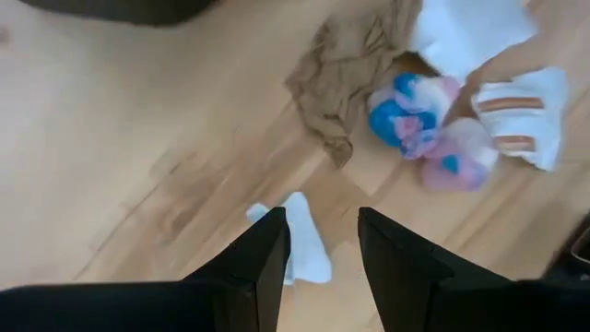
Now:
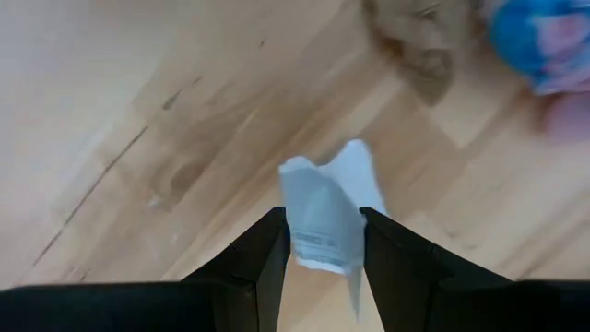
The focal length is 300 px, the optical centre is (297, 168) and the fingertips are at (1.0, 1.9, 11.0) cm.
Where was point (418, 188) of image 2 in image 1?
[343, 225]
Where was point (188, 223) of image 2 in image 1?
[182, 253]
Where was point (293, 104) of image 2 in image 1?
[255, 169]
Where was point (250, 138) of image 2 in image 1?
[226, 192]
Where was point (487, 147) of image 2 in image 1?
[387, 195]
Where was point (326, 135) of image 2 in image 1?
[277, 189]
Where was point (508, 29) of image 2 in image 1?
[377, 123]
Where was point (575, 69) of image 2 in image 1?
[417, 145]
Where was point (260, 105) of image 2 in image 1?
[233, 171]
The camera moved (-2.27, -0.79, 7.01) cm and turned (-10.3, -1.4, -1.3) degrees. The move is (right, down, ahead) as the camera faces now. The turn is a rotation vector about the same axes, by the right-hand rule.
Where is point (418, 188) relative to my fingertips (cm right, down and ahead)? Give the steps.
Same point in image 1: (343, 225)
Lens distortion: small
Without the rotation = (343, 225) rotated by (10.3, 1.4, 1.3) degrees = (349, 172)
Shift in x = 349 - 418 = -69 px
Pixels from centre = 349 - 297 = 52 px
Depth = (focal length * move right - pixels from centre * move ahead) / shift = (300 * (-2.27) - 52 * 7.01) / (-69) = (-681 - 364.52) / (-69) = -1045.52 / (-69) = 15.2 cm
Right of the camera = (x - centre x) * depth / focal length = (418 - 297) * 15.2 / 300 = 6.1 cm
Down from the camera = (y - centre y) * depth / focal length = (188 - 168) * 15.2 / 300 = 1.0 cm
Offset = (right, down, depth) - fingertips = (6.1, 1.0, 15.2) - (1.0, 1.9, 11.0) = (5.1, -0.9, 4.2) cm
Between the fingers? no
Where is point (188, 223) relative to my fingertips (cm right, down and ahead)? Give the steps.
Same point in image 1: (182, 253)
Lens distortion: small
Without the rotation = (182, 253) rotated by (10.3, 1.4, 1.3) degrees = (193, 194)
Shift in y = 194 - 223 = -29 px
Pixels from centre = 194 - 168 = 26 px
Depth = (focal length * move down - pixels from centre * move ahead) / shift = (300 * (-0.79) - 26 * 7.01) / (-29) = (-237 - 182.26) / (-29) = -419.26 / (-29) = 14.5 cm
Right of the camera = (x - centre x) * depth / focal length = (188 - 297) * 14.5 / 300 = -5.3 cm
Down from the camera = (y - centre y) * depth / focal length = (223 - 168) * 14.5 / 300 = 2.7 cm
Offset = (right, down, depth) - fingertips = (-5.3, 2.7, 14.5) - (1.0, 1.9, 11.0) = (-6.3, 0.8, 3.5) cm
Between the fingers? no
